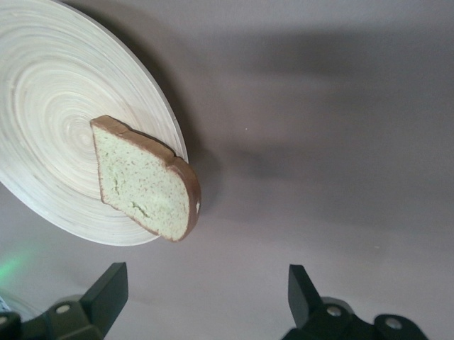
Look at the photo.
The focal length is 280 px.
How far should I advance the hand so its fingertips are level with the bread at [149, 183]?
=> The bread at [149, 183]: 13.0 centimetres.
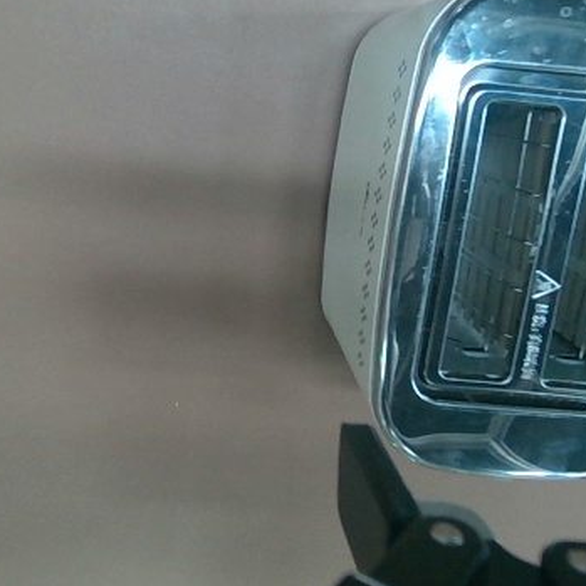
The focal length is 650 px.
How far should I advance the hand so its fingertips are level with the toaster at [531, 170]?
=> The toaster at [531, 170]: 16.0 centimetres.
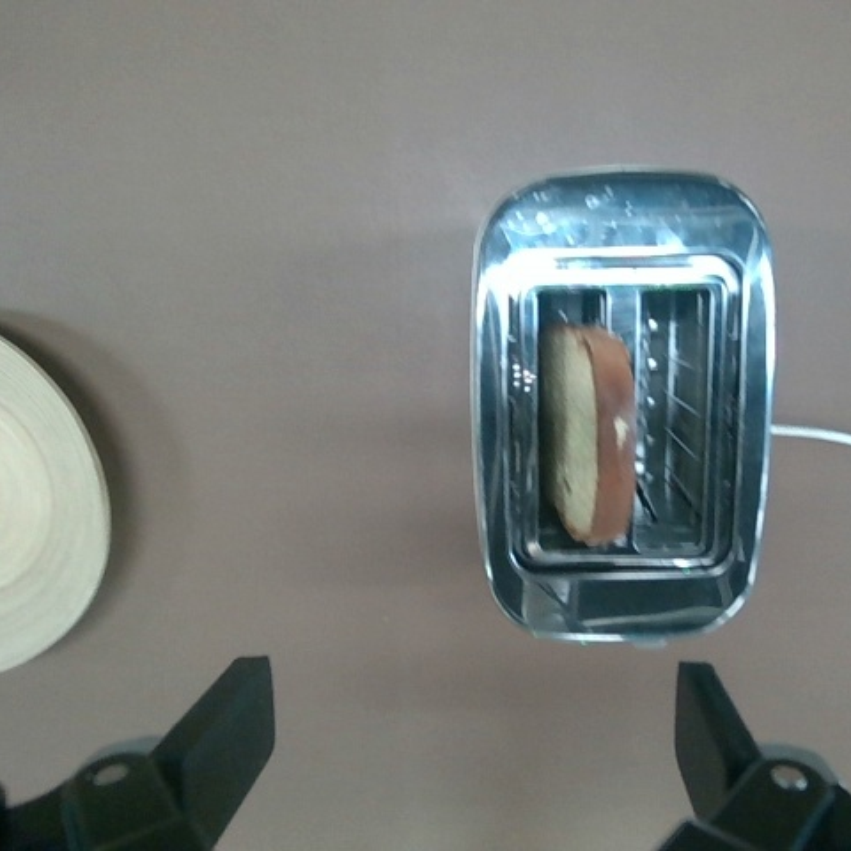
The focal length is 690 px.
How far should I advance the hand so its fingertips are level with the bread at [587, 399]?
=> The bread at [587, 399]: 15.8 centimetres.
